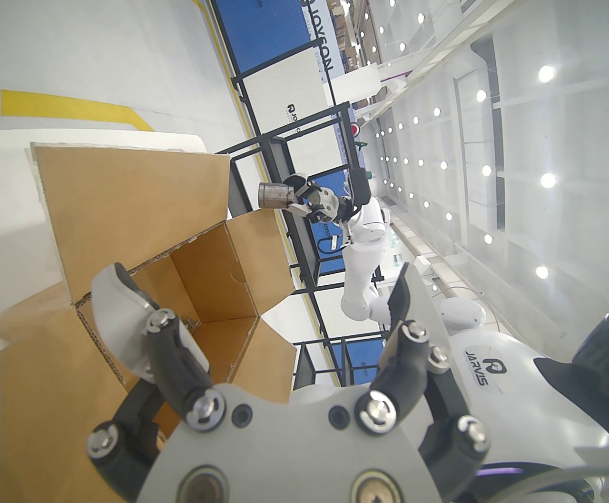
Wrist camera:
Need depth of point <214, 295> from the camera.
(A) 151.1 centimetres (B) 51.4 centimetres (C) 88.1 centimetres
B

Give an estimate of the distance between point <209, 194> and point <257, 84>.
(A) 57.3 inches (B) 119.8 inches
B

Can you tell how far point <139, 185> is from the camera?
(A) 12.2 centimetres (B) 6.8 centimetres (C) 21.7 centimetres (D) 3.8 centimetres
C

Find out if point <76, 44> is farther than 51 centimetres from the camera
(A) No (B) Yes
B

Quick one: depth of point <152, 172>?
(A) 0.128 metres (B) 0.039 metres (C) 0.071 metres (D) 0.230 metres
D

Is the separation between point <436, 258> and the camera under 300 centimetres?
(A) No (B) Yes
A

